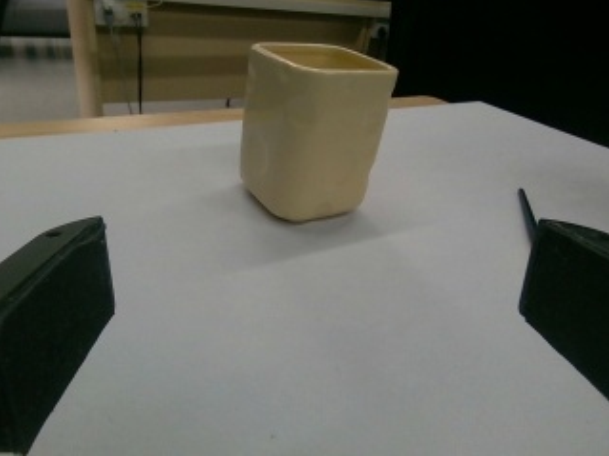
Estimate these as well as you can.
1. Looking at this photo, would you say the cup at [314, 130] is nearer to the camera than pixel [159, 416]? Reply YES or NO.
NO
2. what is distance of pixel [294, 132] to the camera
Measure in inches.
10 inches
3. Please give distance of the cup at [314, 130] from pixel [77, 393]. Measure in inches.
8 inches
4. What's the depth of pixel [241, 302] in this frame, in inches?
9 inches
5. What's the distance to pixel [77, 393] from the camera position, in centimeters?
17 centimeters
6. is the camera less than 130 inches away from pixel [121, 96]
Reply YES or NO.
YES
